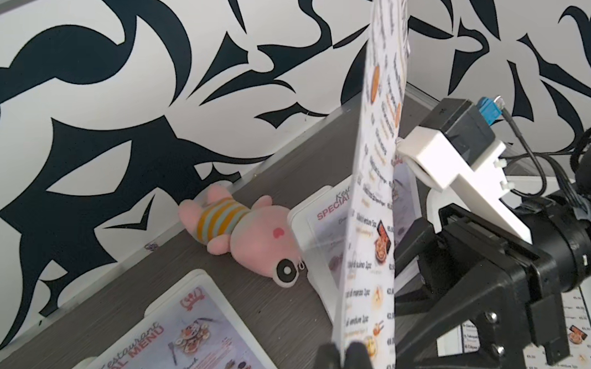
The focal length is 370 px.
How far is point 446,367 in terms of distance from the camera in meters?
0.21

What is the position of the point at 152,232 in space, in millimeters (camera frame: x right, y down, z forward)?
(-245, 76, 691)

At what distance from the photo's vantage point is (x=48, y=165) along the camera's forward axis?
1.737ft

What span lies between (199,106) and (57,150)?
0.20 metres

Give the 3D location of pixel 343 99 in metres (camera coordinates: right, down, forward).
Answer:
(0.112, -0.180, 0.820)

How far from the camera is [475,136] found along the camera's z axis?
20.7 cm

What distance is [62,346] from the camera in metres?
0.59

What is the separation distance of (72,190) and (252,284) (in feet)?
0.94

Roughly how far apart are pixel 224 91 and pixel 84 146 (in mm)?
214

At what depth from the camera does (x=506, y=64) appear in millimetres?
604

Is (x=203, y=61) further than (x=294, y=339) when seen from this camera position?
Yes

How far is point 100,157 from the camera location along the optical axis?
56.5 cm

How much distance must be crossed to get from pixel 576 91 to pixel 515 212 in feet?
1.42

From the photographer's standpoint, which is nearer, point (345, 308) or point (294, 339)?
point (345, 308)

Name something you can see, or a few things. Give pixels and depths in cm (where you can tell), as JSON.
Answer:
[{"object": "pink plush toy", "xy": [243, 232], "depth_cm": 54.6}, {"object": "white dim sum menu", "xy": [381, 157]}]

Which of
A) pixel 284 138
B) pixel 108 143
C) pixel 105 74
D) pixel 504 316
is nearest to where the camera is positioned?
pixel 504 316

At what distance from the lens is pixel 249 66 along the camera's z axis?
630mm

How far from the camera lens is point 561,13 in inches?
18.93
